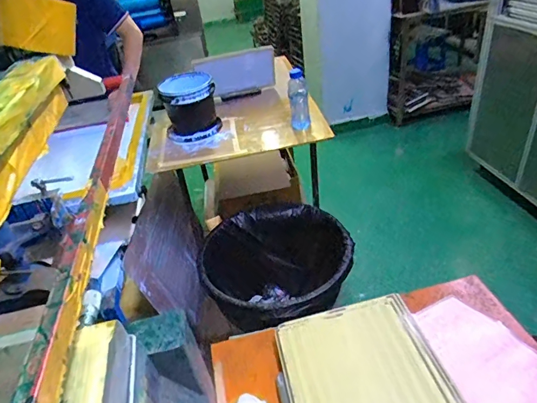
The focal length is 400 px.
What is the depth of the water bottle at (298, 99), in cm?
143.7
